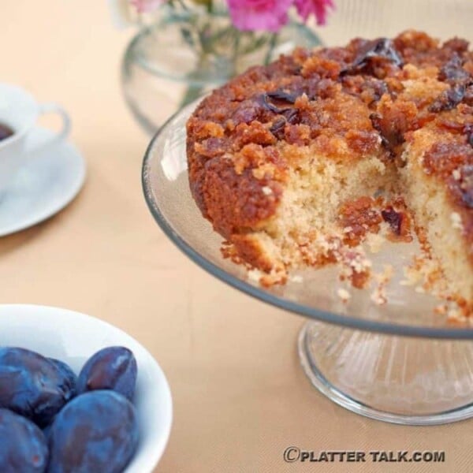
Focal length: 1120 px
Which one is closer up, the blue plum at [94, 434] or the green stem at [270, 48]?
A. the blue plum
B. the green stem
A. the blue plum
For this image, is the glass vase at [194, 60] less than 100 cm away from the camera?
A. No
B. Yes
B. Yes
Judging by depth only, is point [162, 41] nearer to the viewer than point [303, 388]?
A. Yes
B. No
B. No
